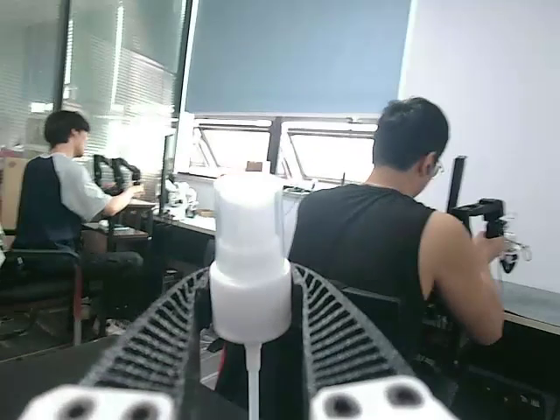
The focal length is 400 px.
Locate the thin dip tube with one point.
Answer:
(251, 389)

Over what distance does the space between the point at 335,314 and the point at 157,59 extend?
11.379 ft

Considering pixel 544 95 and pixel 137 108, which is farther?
pixel 137 108

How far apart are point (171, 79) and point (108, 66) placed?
1.672 ft

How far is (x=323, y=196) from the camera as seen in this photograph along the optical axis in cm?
89.9

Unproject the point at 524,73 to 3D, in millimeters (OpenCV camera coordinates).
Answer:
(1088, -570, 1739)

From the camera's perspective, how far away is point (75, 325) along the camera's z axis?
5.985ft

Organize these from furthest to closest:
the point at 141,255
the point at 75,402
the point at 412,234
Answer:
the point at 141,255 > the point at 412,234 > the point at 75,402

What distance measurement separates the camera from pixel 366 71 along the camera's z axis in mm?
2206

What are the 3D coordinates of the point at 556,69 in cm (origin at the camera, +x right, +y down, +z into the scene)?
(117.9, -56.5, 165.8)

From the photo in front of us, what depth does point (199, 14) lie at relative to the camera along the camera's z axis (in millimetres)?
3139

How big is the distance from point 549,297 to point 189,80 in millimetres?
2782

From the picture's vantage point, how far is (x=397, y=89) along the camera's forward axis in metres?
2.09

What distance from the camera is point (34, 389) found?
538 millimetres

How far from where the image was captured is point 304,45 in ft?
8.13

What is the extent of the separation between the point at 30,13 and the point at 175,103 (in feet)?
3.75

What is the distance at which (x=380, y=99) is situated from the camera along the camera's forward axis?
215.6 centimetres

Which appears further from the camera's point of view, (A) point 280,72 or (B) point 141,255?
(A) point 280,72
